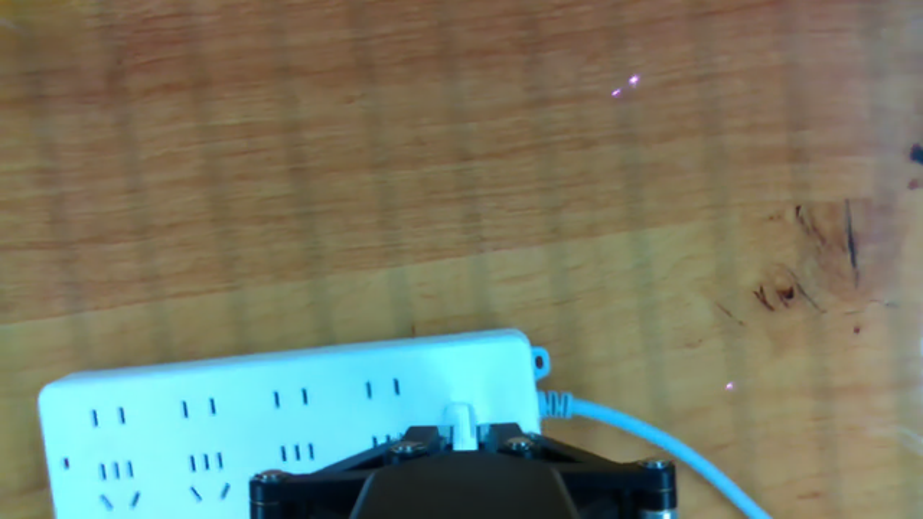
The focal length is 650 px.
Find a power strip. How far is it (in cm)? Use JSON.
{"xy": [165, 433], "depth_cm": 29.3}
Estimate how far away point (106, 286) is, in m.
0.317
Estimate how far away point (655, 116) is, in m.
0.310
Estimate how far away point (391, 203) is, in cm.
31.4
